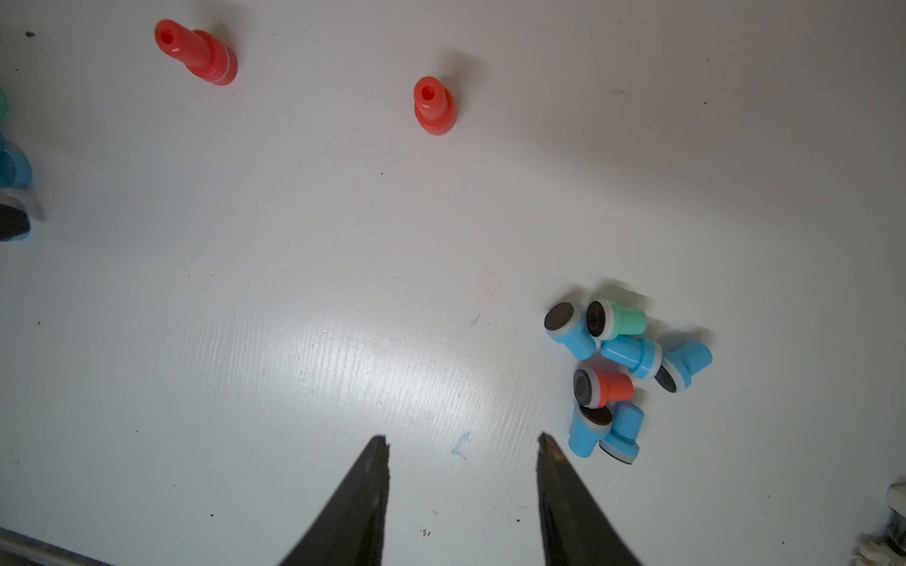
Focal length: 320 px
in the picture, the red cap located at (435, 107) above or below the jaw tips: above
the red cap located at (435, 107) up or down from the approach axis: up
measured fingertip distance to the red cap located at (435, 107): 0.171 metres
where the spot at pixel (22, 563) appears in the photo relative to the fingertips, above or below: below
